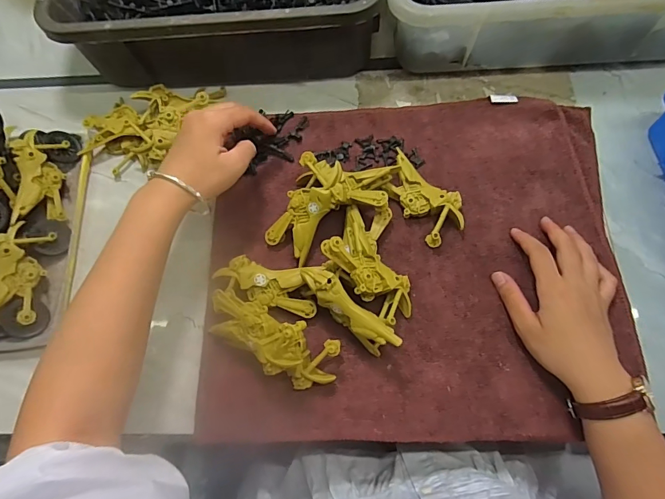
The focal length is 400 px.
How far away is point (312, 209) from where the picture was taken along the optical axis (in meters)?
0.385

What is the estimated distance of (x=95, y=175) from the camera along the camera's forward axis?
460 millimetres

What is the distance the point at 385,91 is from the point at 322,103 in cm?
7.4

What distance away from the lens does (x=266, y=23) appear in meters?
0.391

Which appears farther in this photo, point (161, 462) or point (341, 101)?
point (341, 101)

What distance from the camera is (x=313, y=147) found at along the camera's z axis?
1.465ft

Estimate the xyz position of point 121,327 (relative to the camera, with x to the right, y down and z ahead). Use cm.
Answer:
(-15.6, 5.8, 29.7)

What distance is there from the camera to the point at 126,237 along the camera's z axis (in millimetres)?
310

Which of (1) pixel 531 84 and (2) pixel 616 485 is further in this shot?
(1) pixel 531 84

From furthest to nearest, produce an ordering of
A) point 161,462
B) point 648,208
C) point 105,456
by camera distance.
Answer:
point 648,208, point 161,462, point 105,456

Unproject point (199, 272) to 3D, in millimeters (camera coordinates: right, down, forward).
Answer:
(-138, 24, 417)

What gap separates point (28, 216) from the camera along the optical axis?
0.412m

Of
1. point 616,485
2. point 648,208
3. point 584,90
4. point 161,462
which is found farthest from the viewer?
point 584,90

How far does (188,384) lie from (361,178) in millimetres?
257

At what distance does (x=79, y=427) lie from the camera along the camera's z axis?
0.864 feet

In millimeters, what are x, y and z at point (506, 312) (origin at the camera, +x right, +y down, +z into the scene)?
(161, 58, 374)

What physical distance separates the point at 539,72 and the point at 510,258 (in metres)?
0.238

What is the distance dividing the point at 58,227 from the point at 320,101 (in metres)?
0.320

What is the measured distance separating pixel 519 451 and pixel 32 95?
0.704 meters

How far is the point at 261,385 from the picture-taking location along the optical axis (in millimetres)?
366

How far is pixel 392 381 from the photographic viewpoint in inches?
14.32

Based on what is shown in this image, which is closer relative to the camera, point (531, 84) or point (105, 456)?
point (105, 456)

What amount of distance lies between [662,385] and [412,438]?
0.227 metres
